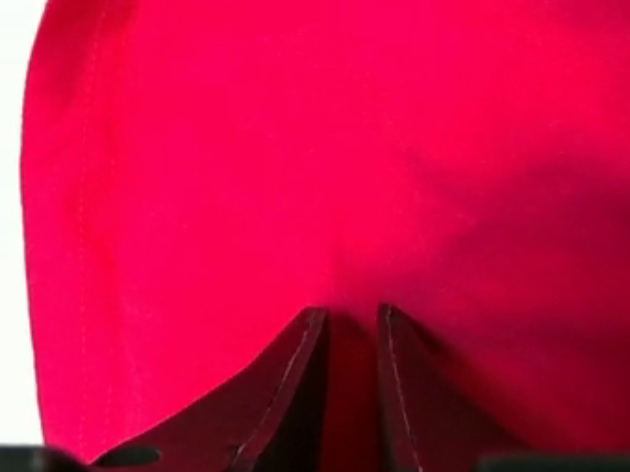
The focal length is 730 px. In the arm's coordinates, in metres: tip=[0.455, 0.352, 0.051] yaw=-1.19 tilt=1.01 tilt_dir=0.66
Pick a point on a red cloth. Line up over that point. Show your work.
Red cloth: at (590, 78)
Spot straight below the gripper: (351, 326)
Offset right in the picture ≈ 0.050 m
Offset up in the picture ≈ 0.042 m
Picture right, in the arm's axes = (cos(yaw), sin(yaw)) = (cos(-1.19), sin(-1.19)) = (0.372, -0.928)
Picture up, in the arm's axes = (-sin(yaw), cos(yaw)) = (0.928, 0.372)
Move = offset right · picture right + offset up · picture up = 0.050 · (0.372, -0.928) + 0.042 · (0.928, 0.372) = (0.058, -0.031) m
Goal = tip + move = (0.455, 0.352) + (0.058, -0.031) = (0.513, 0.321) m
Length of the move = √(0.058² + (-0.031)²) = 0.066 m
Already lined up (within 0.02 m)? 0.066 ≥ 0.02, so no
